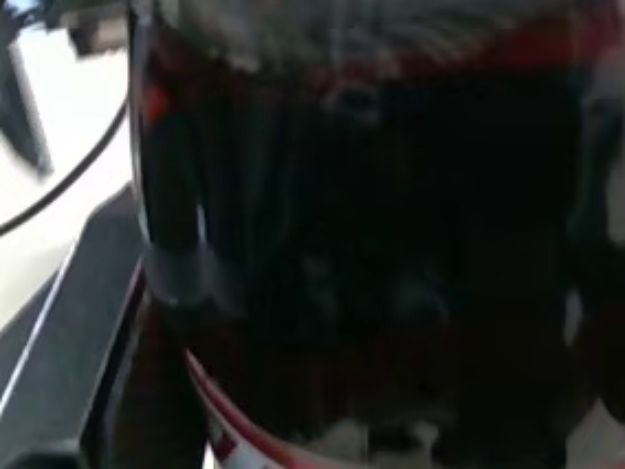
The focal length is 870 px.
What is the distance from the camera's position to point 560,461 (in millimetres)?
60

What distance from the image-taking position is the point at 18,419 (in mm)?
60

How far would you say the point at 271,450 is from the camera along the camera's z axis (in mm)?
65

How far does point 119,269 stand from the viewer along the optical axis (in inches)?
2.75

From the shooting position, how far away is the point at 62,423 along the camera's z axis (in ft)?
0.194

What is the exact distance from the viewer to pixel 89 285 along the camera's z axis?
69 millimetres
